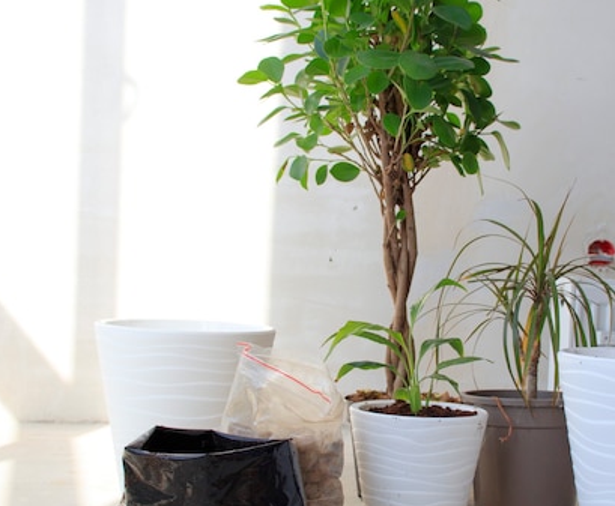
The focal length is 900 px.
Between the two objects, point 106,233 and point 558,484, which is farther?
point 106,233

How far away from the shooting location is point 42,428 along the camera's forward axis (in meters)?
2.51

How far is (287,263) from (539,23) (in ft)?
3.56

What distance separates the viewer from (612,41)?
283 cm

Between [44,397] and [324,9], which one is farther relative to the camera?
[44,397]

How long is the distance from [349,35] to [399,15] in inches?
4.0

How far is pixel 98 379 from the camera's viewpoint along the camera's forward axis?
2.60 metres

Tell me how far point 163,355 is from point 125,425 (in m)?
0.15

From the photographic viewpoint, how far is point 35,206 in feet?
8.52

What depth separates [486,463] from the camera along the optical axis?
1.67 meters

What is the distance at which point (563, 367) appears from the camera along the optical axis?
1337mm

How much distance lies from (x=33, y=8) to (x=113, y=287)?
0.83 m

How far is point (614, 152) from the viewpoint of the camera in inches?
111

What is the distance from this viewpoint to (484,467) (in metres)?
1.67

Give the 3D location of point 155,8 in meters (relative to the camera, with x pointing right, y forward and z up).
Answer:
(-0.44, 2.64, 0.71)

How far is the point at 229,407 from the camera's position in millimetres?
1394

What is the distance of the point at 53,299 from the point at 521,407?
1.48 metres

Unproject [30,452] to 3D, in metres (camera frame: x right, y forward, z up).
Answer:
(-0.66, 2.17, -0.48)

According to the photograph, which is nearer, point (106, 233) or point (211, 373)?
point (211, 373)

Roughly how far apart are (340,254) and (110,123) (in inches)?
30.1

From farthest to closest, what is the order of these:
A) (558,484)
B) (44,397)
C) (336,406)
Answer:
(44,397)
(558,484)
(336,406)

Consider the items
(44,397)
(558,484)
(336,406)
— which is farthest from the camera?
(44,397)

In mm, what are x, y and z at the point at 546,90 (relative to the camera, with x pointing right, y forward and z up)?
(747, 2805, 507)
